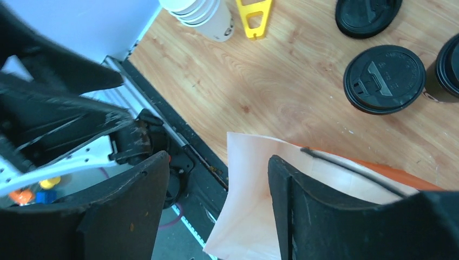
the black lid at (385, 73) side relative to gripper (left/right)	right
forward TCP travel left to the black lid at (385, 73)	15.8 cm
